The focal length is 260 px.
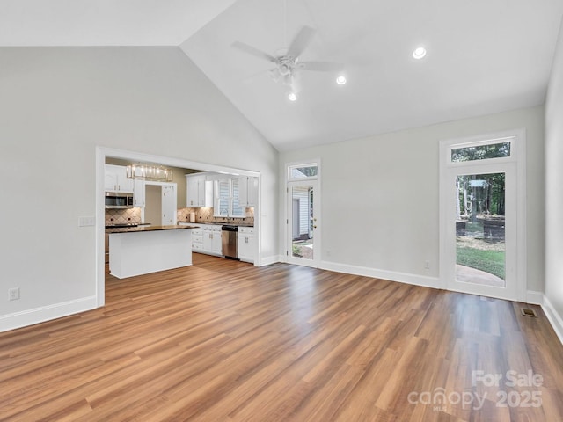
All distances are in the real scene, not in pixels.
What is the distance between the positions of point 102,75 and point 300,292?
428 cm

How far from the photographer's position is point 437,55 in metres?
3.38

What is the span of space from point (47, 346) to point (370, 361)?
3.10m

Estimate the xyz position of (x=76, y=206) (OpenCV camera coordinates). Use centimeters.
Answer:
(-267, -6, 340)

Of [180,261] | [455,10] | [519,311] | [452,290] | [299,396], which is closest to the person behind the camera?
[299,396]

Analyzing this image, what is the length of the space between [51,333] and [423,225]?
5383mm

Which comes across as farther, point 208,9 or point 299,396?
point 208,9

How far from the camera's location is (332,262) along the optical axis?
18.7 feet

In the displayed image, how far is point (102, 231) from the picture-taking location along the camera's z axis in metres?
3.63

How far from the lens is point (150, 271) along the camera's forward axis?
5.49m

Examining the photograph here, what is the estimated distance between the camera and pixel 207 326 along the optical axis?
9.85 ft

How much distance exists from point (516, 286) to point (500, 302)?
1.17ft

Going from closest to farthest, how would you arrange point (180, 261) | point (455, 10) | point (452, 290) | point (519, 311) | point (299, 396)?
1. point (299, 396)
2. point (455, 10)
3. point (519, 311)
4. point (452, 290)
5. point (180, 261)

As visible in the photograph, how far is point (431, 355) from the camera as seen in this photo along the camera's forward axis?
241cm

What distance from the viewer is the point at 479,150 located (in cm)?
414

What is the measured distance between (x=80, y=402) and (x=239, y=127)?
195 inches

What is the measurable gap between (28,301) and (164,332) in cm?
172

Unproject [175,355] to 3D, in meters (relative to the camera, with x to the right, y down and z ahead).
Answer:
(-0.98, 1.33, 2.40)

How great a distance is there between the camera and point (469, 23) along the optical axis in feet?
9.71

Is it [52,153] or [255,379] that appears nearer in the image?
[255,379]

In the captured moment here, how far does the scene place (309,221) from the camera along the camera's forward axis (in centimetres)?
639

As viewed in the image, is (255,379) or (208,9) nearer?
(255,379)

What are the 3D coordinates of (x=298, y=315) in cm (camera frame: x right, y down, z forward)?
(22, 133, 333)
